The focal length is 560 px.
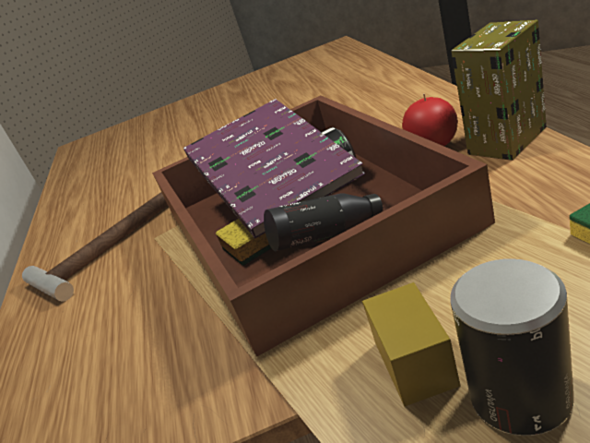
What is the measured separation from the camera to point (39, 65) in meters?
2.851

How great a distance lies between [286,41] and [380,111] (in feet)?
11.051

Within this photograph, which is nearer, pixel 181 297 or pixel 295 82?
pixel 181 297

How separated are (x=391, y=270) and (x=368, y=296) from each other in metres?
0.036

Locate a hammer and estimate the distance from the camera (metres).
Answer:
(89, 252), 0.827 metres

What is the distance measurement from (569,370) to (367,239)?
0.739 feet

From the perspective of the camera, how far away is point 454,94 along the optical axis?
95.4cm

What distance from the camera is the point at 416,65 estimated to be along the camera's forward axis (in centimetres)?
382.3

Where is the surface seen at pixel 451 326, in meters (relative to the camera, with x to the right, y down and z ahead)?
(0.144, 0.096, 0.514)

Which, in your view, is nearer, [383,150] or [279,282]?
[279,282]

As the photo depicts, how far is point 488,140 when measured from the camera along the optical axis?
732 millimetres

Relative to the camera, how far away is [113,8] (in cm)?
325.1

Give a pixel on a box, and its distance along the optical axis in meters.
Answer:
[501, 89], 0.676 meters

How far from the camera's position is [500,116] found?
27.51 inches

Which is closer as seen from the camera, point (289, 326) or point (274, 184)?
point (289, 326)

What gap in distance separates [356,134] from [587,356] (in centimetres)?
47.3

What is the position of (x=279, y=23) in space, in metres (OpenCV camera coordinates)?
(-0.111, -1.446, 4.090)

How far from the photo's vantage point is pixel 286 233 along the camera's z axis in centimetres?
59.8

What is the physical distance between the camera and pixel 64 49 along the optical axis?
9.771 ft
